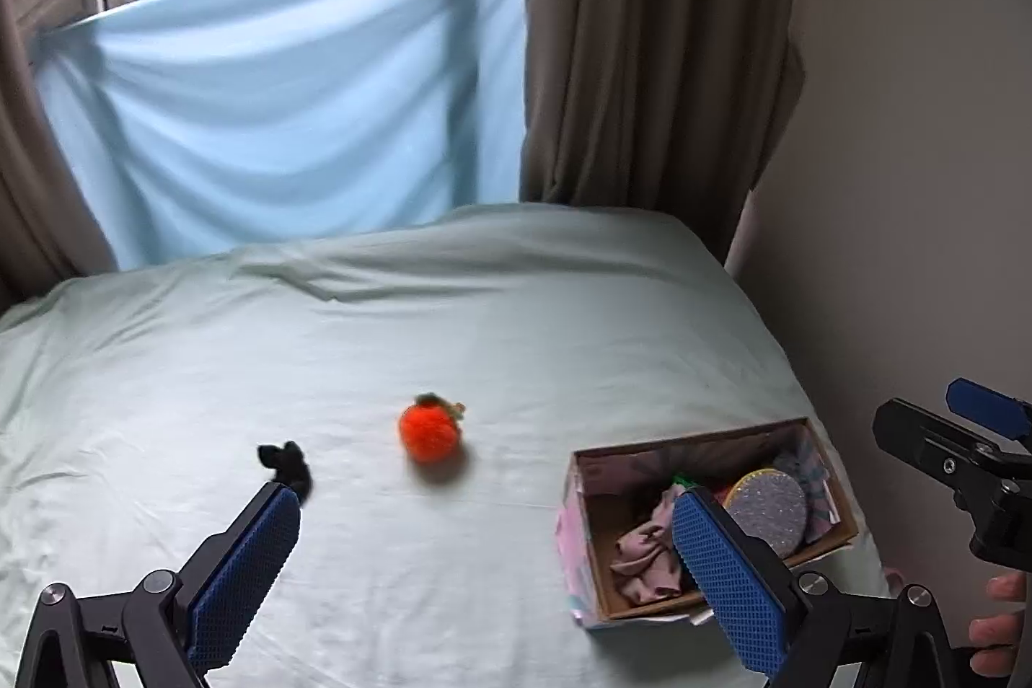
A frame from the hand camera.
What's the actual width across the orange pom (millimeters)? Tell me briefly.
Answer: 71 millimeters, roughly.
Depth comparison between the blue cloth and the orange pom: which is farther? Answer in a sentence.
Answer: The blue cloth is the farther one.
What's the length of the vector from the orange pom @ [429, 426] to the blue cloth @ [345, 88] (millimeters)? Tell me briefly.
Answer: Best guess: 683 millimeters.
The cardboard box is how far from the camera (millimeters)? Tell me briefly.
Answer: Roughly 426 millimeters from the viewpoint.
